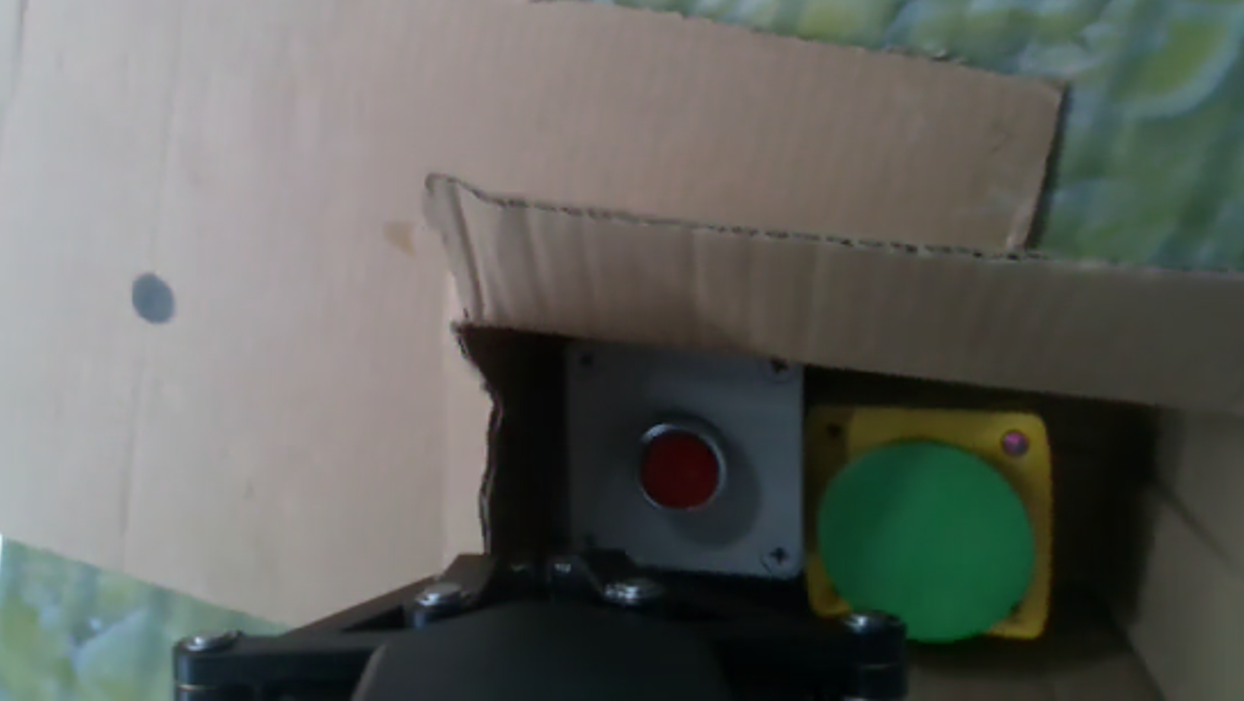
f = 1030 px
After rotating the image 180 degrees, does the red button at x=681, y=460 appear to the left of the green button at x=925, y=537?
no
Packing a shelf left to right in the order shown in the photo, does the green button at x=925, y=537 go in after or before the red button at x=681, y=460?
after
